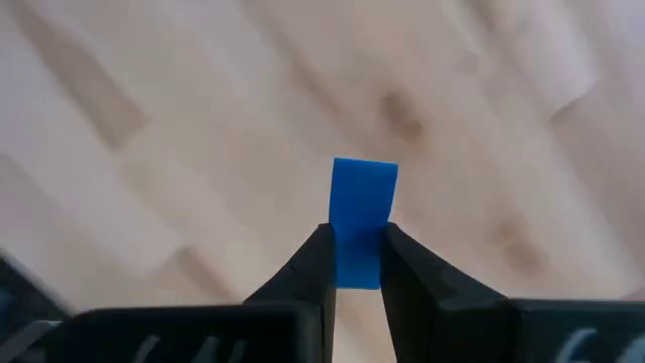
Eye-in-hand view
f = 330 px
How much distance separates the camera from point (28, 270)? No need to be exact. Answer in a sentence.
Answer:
The depth of point (28, 270) is 21 centimetres.
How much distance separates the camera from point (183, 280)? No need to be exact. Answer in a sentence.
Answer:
The depth of point (183, 280) is 21 centimetres.
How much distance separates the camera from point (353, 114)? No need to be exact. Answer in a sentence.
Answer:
The depth of point (353, 114) is 19 centimetres.
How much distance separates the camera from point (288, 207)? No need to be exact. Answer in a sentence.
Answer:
The depth of point (288, 207) is 20 centimetres.
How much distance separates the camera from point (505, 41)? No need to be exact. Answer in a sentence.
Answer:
The depth of point (505, 41) is 19 centimetres.
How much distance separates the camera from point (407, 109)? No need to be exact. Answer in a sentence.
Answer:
The depth of point (407, 109) is 19 centimetres.
